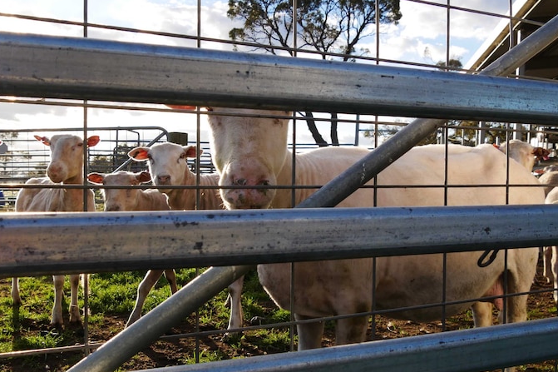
Question: What's the camera's distance to the sheep at [59, 202]?
a) 5.57m
b) 2.59m
c) 11.94m
d) 25.63m
Answer: b)

Question: How far back from the lens is pixel [79, 259]?
a) 0.45m
b) 0.66m
Answer: b)

Question: How much distance separates the camera from pixel [414, 271]?
a) 0.43m
b) 0.81m
c) 1.52m
Answer: c)

Question: How far is it from pixel [7, 258] over to the sheep at [59, 202]?
a) 2.06m
b) 1.04m
Answer: a)

Question: Of pixel [7, 258] and pixel [441, 282], which has the smaller depth?
a) pixel [7, 258]
b) pixel [441, 282]
Answer: a)

Question: What distance is there between pixel [441, 282] and pixel [414, 271]?
a) 0.05m
b) 0.09m
Answer: b)

